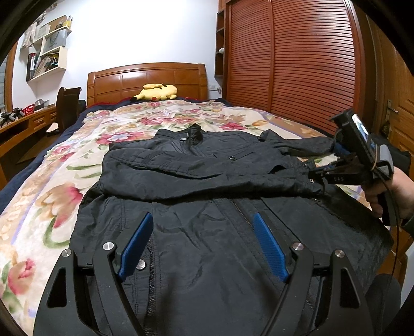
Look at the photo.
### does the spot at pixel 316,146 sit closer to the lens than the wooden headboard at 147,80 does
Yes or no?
Yes

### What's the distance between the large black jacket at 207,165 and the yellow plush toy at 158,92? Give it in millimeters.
About 1351 mm

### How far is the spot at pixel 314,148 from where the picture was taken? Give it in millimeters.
About 477 mm

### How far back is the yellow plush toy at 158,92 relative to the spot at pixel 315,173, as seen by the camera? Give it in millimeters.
About 1112 mm

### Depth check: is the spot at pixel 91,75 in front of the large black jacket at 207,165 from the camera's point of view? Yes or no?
No

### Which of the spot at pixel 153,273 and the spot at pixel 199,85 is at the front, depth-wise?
The spot at pixel 153,273

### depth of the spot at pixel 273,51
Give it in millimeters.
About 830 mm

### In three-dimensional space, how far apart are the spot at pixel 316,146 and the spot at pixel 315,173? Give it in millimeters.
About 321 mm

